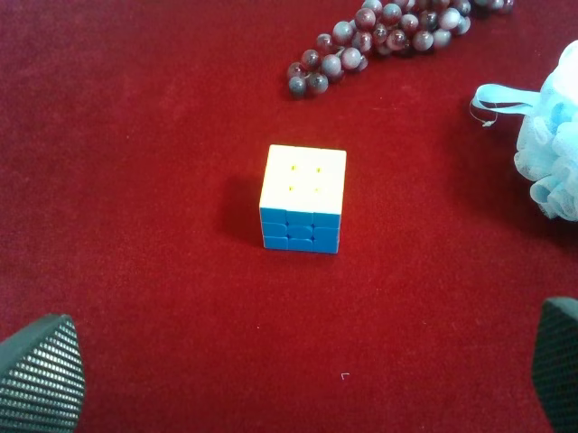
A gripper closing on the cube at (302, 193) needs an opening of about 5.4 cm.
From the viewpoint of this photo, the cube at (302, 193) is 37.4 cm away.
